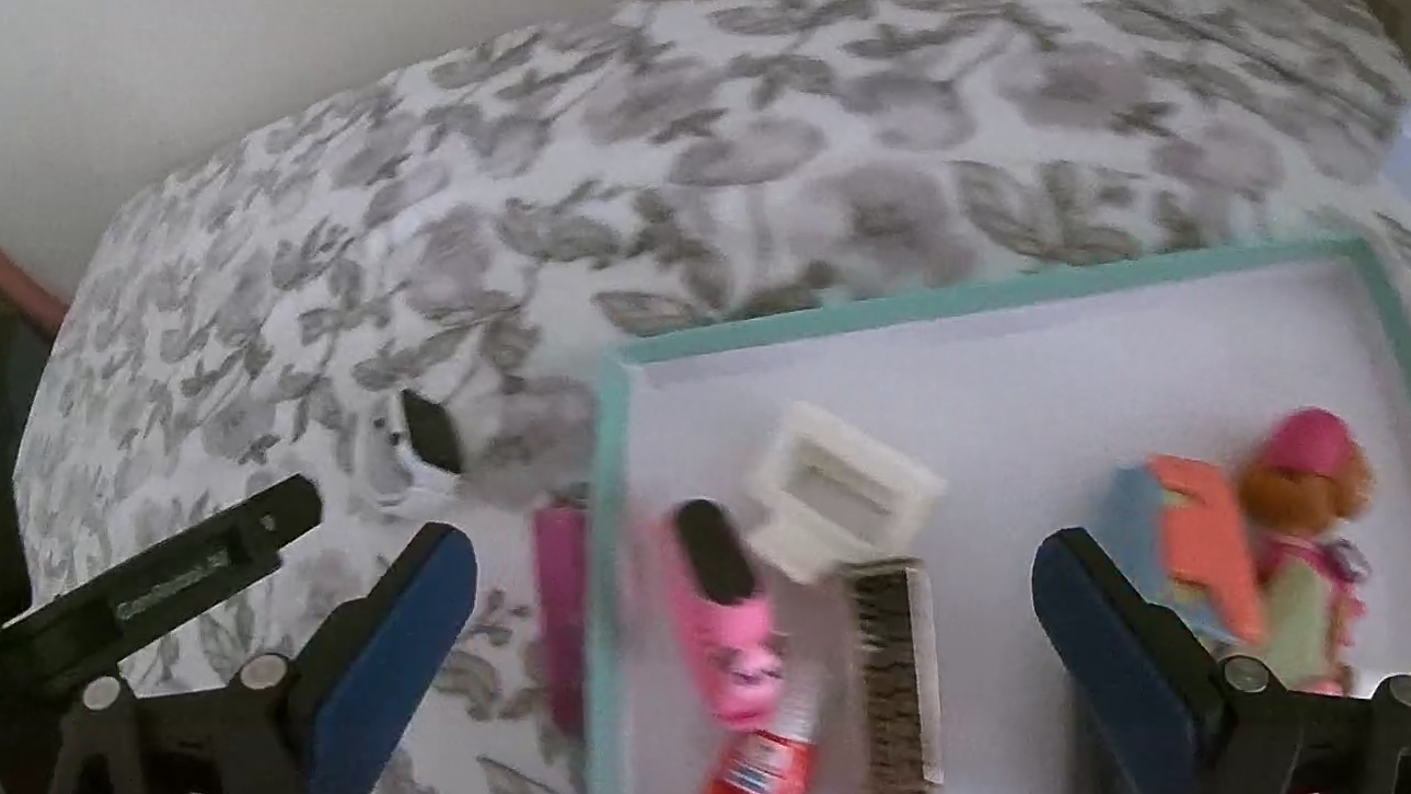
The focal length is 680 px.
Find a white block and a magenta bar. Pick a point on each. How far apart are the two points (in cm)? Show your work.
White block: at (835, 480), depth ~ 18.7 cm
Magenta bar: at (561, 611), depth ~ 21.0 cm
Gap in the image plane ~ 10.3 cm
Depth gap = 21.0 - 18.7 = 2.3 cm
Straight-line distance = sqrt(gap in the image plane**2 + depth gap**2) = sqrt(10.3**2 + 2.3**2) = 10.6 cm
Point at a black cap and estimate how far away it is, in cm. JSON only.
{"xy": [714, 551], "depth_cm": 16.9}
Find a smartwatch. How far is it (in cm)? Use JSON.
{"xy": [414, 447], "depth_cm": 23.2}
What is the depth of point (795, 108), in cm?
30.2
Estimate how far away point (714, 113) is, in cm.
31.5
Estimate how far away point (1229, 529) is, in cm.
14.1
